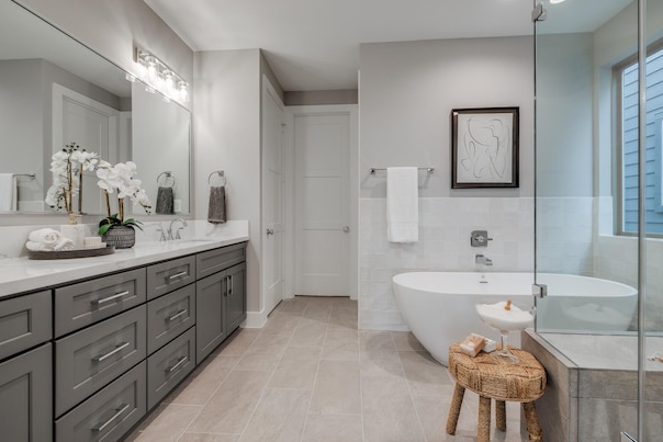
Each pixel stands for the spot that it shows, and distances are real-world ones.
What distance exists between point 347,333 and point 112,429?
1786 millimetres

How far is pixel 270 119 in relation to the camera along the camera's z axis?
10.4ft

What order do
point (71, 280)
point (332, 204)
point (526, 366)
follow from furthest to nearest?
point (332, 204) → point (526, 366) → point (71, 280)

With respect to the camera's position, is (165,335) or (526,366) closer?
(526,366)

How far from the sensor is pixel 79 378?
105 centimetres

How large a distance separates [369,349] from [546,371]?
1330 millimetres

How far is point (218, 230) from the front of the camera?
2789mm

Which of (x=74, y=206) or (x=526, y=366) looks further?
(x=74, y=206)

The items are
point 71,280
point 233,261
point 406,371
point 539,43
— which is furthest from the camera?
point 233,261

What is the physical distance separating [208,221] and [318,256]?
157 cm

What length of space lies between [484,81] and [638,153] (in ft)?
5.76

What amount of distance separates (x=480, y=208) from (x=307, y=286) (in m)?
2.23

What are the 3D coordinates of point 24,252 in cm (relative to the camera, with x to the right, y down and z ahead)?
(-140, 15, 136)

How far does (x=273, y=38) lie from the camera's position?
8.69 ft

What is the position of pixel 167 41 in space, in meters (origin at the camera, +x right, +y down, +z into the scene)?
(-1.34, -1.47, 2.44)

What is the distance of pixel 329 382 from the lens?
1881 millimetres

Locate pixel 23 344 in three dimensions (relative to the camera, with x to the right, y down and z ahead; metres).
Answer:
(-0.90, 0.36, 0.87)

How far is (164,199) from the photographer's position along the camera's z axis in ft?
7.93

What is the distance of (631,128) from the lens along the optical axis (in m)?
1.30

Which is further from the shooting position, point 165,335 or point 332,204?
point 332,204

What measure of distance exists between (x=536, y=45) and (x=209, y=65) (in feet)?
8.48

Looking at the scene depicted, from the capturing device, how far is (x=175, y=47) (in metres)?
2.54

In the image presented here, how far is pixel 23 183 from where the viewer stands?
4.44 ft
